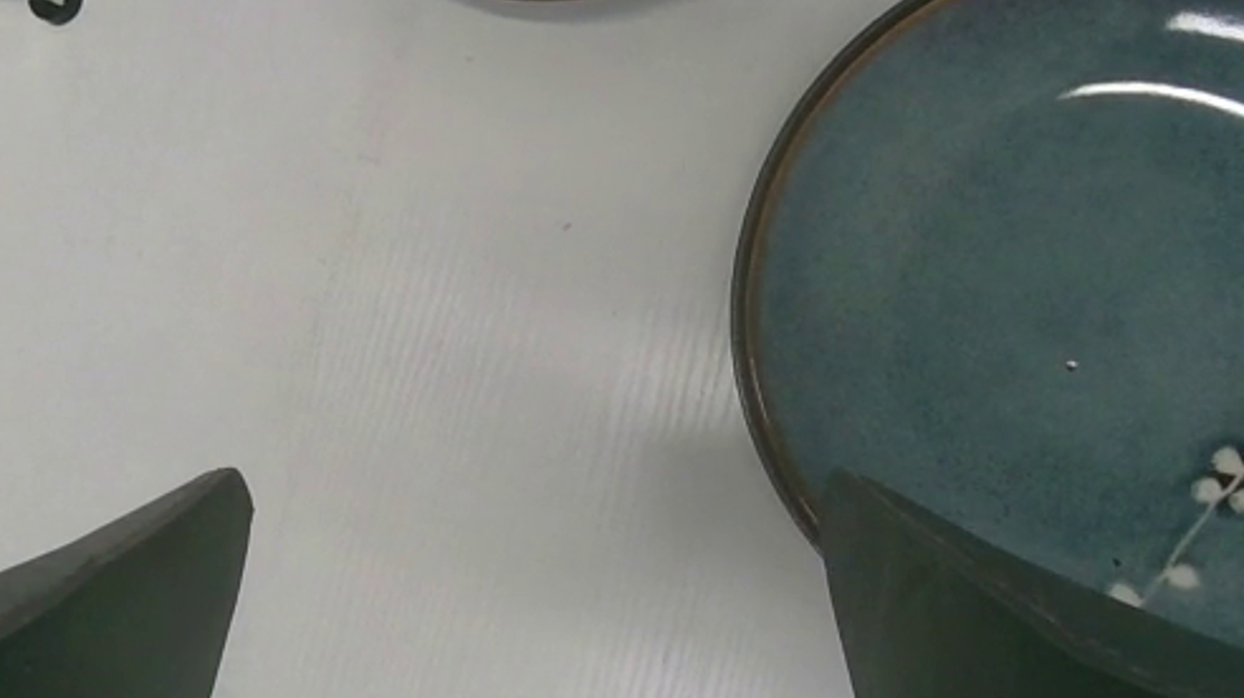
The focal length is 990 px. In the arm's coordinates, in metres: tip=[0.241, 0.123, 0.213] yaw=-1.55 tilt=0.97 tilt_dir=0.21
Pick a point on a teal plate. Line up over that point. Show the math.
Teal plate: pixel (1040, 271)
Where the gripper would land: (688, 470)
Offset right in the picture ≈ 0.110 m
Offset up in the picture ≈ 0.062 m
Picture right, in the arm's axes = (cos(yaw), sin(yaw)) = (cos(-1.55), sin(-1.55)) = (0.021, -1.000)
Picture up, in the arm's axes = (-sin(yaw), cos(yaw)) = (1.000, 0.021)
Move = offset right × picture right + offset up × picture up = 0.110 × (0.021, -1.000) + 0.062 × (1.000, 0.021) = (0.064, -0.109) m
Goal = tip + move = (0.241, 0.123) + (0.064, -0.109) = (0.305, 0.014) m
Length of the move = √(0.064² + (-0.109)²) = 0.126 m
Lined up before the move (within 0.02 m)? 0.126 ≥ 0.02, so no
